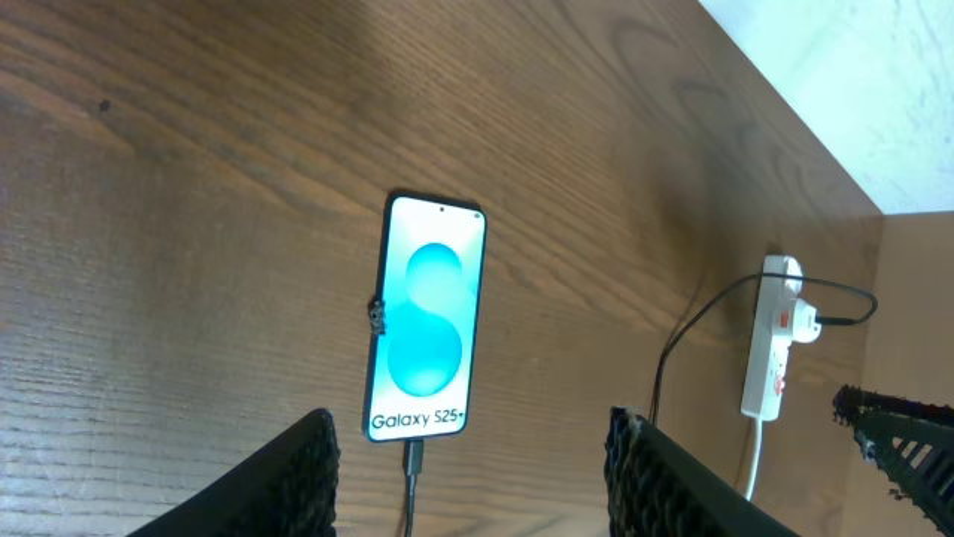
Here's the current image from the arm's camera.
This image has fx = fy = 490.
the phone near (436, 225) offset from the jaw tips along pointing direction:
22.9 centimetres
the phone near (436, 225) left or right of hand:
left
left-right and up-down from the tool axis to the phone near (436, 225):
left by 2.9 centimetres, down by 4.3 centimetres
